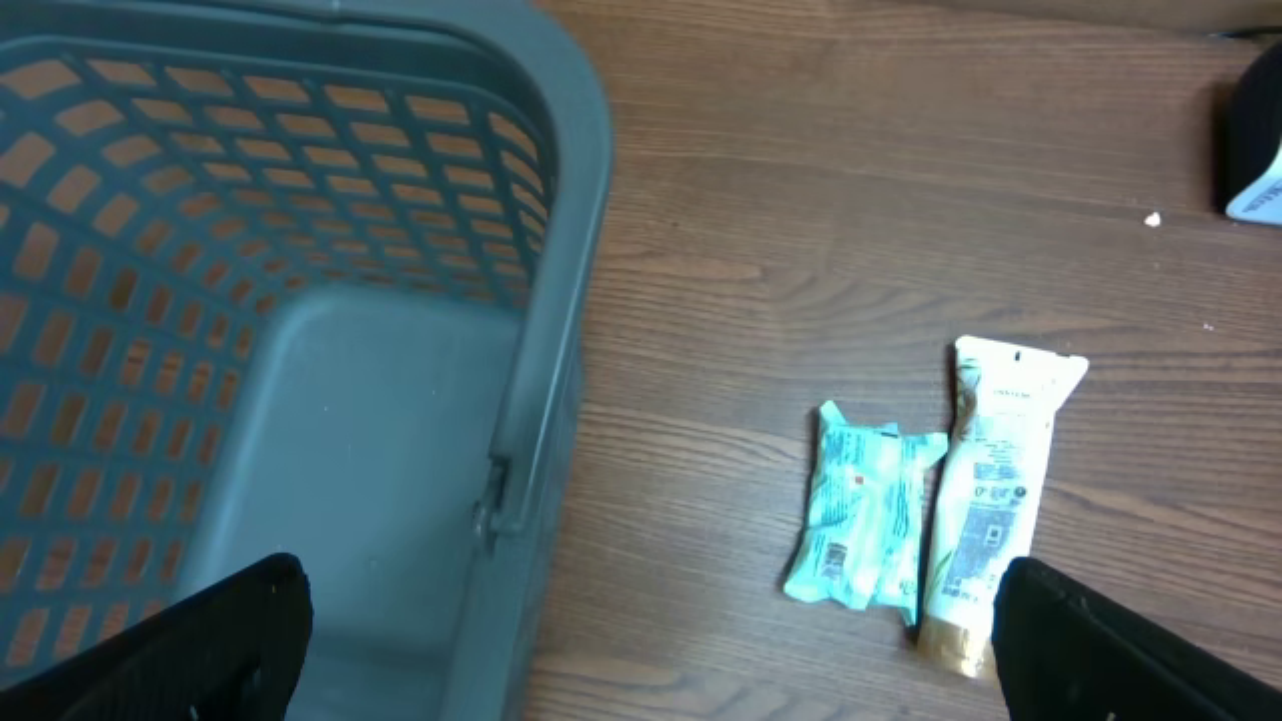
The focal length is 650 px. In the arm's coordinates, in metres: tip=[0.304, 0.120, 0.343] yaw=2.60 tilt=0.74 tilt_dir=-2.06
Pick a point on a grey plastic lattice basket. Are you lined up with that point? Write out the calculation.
Grey plastic lattice basket: pixel (305, 173)
Going straight down, the gripper lands at: (663, 558)
Gap right in the image ≈ -0.176 m
Gap up in the image ≈ 0.182 m
Image right, in the arm's axes = (cos(yaw), sin(yaw)) = (cos(2.60), sin(2.60)) = (-0.857, 0.516)
Image up, in the arm's axes = (-sin(yaw), cos(yaw)) = (-0.516, -0.857)
Move = gap right * image right + gap up * image up = -0.176 * (-0.857, 0.516) + 0.182 * (-0.516, -0.857) = (0.057, -0.247) m
New position = tip + move = (0.304, 0.120) + (0.057, -0.247) = (0.361, -0.127) m
Length of the move = sqrt(0.057^2 + (-0.247)^2) = 0.253 m
Lined up (within 0.02 m)? 0.253 >= 0.02, so no
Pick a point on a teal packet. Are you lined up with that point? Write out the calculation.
Teal packet: pixel (862, 539)
Going straight down, the gripper lands at: (663, 558)
Gap right in the image ≈ 0.123 m
Gap up in the image ≈ 0.013 m
Image right, in the arm's axes = (cos(yaw), sin(yaw)) = (cos(2.60), sin(2.60)) = (-0.857, 0.516)
Image up, in the arm's axes = (-sin(yaw), cos(yaw)) = (-0.516, -0.857)
Move = gap right * image right + gap up * image up = 0.123 * (-0.857, 0.516) + 0.013 * (-0.516, -0.857) = (-0.112, 0.052) m
New position = tip + move = (0.304, 0.120) + (-0.112, 0.052) = (0.192, 0.172) m
Length of the move = sqrt((-0.112)^2 + 0.052^2) = 0.123 m
Lined up (within 0.02 m)? 0.123 >= 0.02, so no
